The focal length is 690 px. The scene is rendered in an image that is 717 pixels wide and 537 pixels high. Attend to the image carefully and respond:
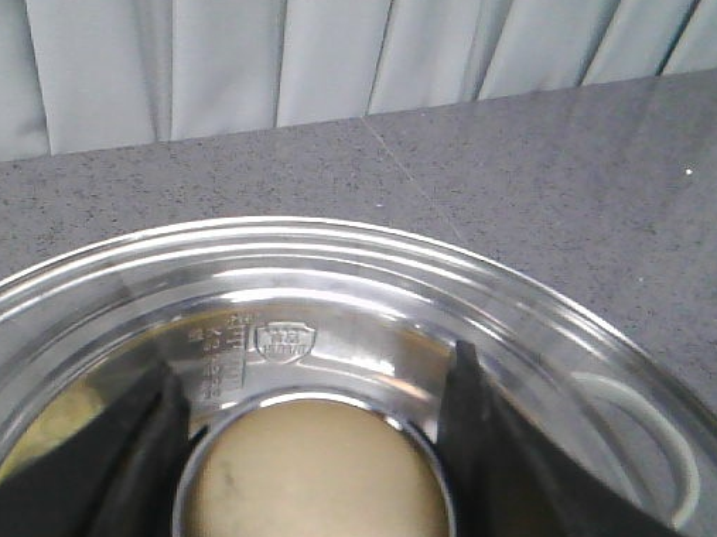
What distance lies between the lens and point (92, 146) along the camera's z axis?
0.55 metres

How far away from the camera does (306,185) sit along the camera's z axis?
1.830 ft

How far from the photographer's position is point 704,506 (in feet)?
0.61

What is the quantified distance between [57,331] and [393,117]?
51.7cm

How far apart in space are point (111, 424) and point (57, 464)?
0.01m

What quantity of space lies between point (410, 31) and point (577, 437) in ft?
1.58

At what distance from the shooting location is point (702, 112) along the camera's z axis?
29.68 inches

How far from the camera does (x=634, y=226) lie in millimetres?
583

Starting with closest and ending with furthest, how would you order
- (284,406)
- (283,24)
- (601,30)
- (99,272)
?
(284,406) → (99,272) → (283,24) → (601,30)

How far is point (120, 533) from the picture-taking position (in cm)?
8.5

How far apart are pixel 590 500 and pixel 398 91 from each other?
605 mm

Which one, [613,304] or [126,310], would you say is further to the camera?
[613,304]

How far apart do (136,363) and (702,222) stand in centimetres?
54.5

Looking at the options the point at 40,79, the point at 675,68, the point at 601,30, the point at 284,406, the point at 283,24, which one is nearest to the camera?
the point at 284,406

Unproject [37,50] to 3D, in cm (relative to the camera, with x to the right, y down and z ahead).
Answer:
(-22.1, -15.0, 47.1)

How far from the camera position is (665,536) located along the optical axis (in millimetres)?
76

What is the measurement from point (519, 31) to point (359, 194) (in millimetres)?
249

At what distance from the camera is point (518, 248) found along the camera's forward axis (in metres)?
0.54

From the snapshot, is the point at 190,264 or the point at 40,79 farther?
the point at 40,79

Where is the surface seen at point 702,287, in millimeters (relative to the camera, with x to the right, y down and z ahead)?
(257, 14, 535)

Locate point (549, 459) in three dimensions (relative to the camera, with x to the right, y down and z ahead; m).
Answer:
(0.025, 0.025, 0.091)

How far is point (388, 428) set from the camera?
0.11 m

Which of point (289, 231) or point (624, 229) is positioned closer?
point (289, 231)
